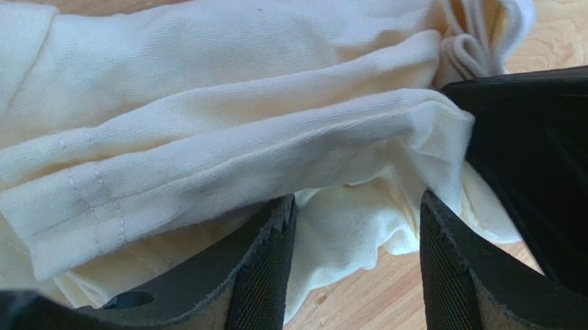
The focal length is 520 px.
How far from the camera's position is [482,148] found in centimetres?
12.9

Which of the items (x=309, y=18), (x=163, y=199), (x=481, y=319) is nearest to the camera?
(x=481, y=319)

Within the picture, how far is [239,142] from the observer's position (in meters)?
0.114

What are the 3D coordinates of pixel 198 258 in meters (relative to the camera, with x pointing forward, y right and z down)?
(0.100, -0.017, 0.017)

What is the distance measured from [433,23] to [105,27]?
84 millimetres

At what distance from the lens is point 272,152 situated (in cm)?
11.5

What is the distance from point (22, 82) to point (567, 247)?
12.0 cm

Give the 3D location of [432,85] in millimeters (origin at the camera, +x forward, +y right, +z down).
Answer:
(138, 38, -22)

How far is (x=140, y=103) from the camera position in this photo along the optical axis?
0.118m

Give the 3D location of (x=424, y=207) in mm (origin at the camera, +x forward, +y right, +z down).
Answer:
(129, 33, 11)

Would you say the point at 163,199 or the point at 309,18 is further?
the point at 309,18

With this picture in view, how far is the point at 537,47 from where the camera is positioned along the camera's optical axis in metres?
0.197

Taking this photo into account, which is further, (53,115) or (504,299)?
(53,115)

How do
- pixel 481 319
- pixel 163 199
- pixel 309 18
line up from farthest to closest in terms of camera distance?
pixel 309 18 → pixel 163 199 → pixel 481 319

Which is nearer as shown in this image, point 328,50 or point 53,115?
point 53,115

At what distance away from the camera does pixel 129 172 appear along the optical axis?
0.106 meters

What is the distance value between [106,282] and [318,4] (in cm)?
8.4

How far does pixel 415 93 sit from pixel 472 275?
0.054 metres

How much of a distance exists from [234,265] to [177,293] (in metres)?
0.014

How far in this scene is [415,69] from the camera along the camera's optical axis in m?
0.133

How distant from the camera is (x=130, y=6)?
125 mm

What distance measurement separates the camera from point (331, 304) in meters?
0.174
